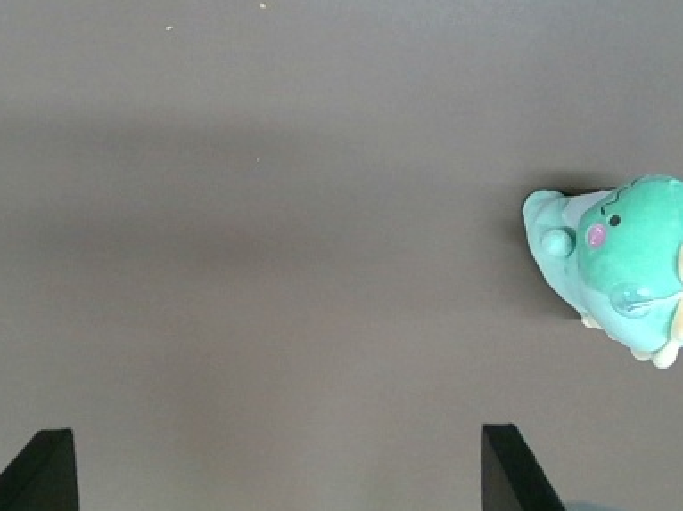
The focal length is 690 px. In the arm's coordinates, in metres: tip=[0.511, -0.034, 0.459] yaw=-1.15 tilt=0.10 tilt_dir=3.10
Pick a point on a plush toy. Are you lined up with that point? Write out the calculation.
Plush toy: pixel (635, 264)
Where the gripper would land: (330, 150)
Gap right in the picture ≈ 0.205 m
Gap up in the picture ≈ -0.053 m
Picture right, in the arm's axes = (cos(yaw), sin(yaw)) = (cos(-1.15), sin(-1.15)) = (0.408, -0.913)
Picture up, in the arm's axes = (-sin(yaw), cos(yaw)) = (0.913, 0.408)
Move = gap right × picture right + gap up × picture up = 0.205 × (0.408, -0.913) + (-0.053) × (0.913, 0.408) = (0.035, -0.209) m
Goal = tip + move = (0.511, -0.034) + (0.035, -0.209) = (0.546, -0.243) m
Distance to move = √(0.035² + (-0.209)²) = 0.212 m
Lined up (within 0.02 m)? 0.212 ≥ 0.02, so no
